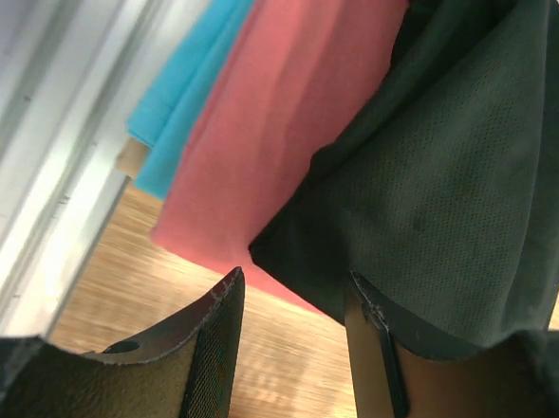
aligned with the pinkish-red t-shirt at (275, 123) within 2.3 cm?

No

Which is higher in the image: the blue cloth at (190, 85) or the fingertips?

The blue cloth at (190, 85)

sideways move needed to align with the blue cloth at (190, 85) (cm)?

4.7 cm to the left

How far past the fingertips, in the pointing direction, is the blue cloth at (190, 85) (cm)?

Around 7.5 cm

